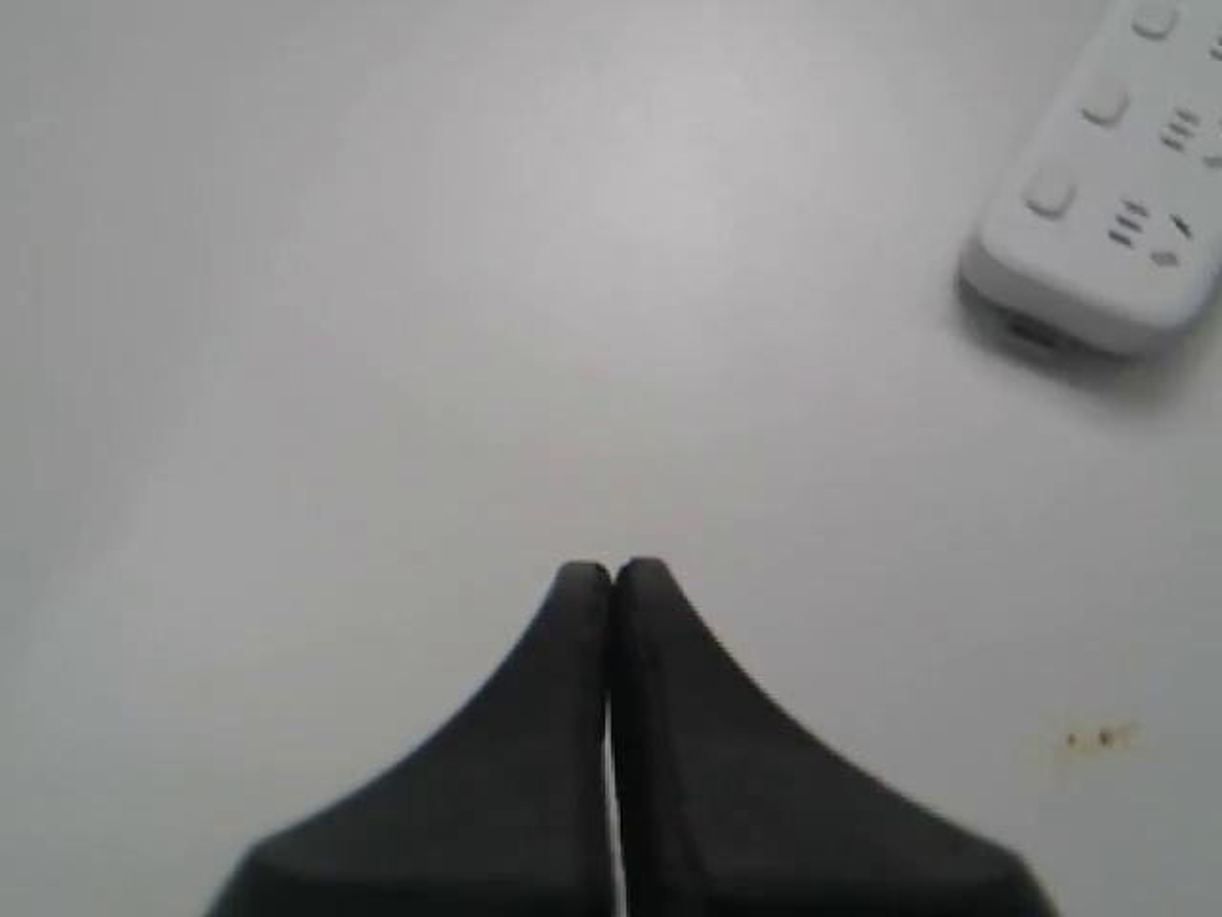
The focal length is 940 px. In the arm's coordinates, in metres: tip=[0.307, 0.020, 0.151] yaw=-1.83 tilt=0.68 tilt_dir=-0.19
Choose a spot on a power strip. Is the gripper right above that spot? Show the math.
Power strip: pixel (1117, 190)
Spot straight below the gripper: (644, 703)
Error right in the picture: about 0.152 m
Error up in the picture: about 0.157 m
Picture right, in the arm's axes = (cos(yaw), sin(yaw)) = (cos(-1.83), sin(-1.83)) = (-0.256, -0.967)
Picture up, in the arm's axes = (-sin(yaw), cos(yaw)) = (0.967, -0.256)
Move = error right * picture right + error up * picture up = 0.152 * (-0.256, -0.967) + 0.157 * (0.967, -0.256) = (0.113, -0.187) m
Goal = tip + move = (0.307, 0.020) + (0.113, -0.187) = (0.420, -0.167) m
Distance to move = sqrt(0.113^2 + (-0.187)^2) = 0.218 m
Lined up (within 0.02 m)? 0.218 >= 0.02, so no
